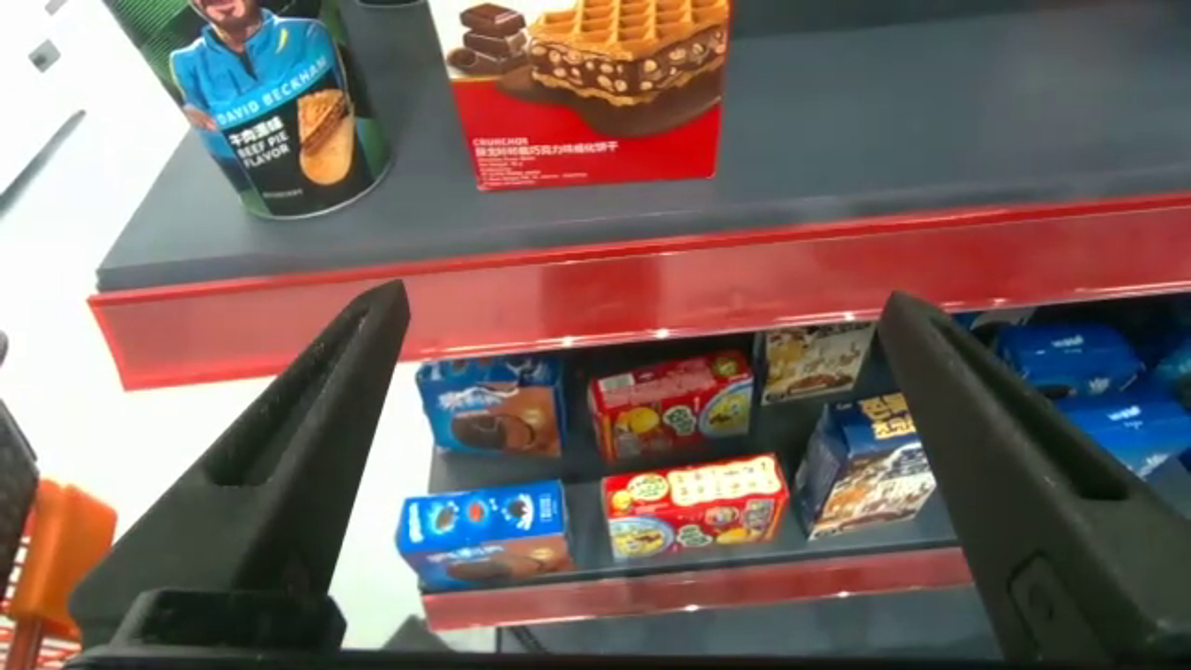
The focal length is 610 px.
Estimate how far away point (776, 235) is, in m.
0.23
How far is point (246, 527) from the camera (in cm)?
7.3
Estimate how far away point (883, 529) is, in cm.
52.1
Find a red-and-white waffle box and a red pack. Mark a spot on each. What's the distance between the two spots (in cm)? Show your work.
Red-and-white waffle box: at (587, 84), depth: about 21.0 cm
Red pack: at (672, 402), depth: about 56.4 cm
Offset in the image plane: about 16.3 cm
Depth offset = 56.4 - 21.0 = 35.4 cm
Distance = sqrt(offset in the image plane^2 + depth offset^2) = sqrt(16.3^2 + 35.4^2) = 39.0 cm
